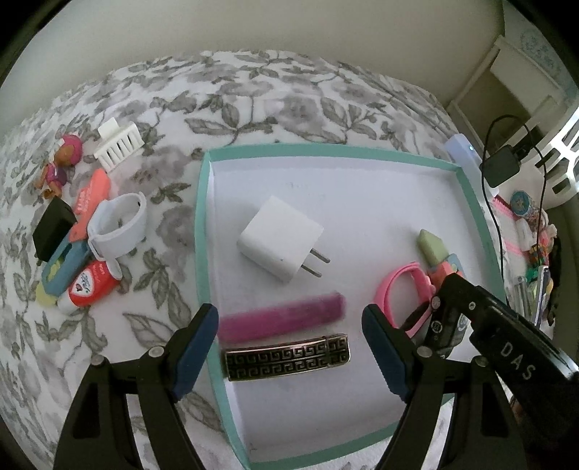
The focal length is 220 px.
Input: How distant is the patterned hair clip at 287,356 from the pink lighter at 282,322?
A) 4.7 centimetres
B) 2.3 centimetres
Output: B
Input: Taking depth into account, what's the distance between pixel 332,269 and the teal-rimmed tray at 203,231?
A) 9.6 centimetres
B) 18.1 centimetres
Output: A
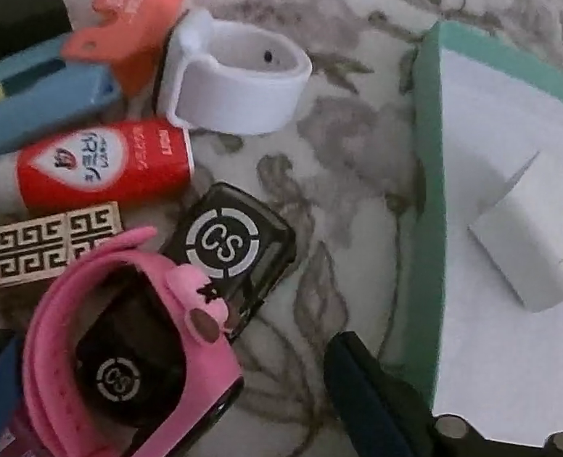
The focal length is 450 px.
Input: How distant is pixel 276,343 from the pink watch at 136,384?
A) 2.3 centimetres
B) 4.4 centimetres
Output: B
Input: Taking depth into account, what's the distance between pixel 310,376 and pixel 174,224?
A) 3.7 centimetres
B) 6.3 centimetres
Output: B
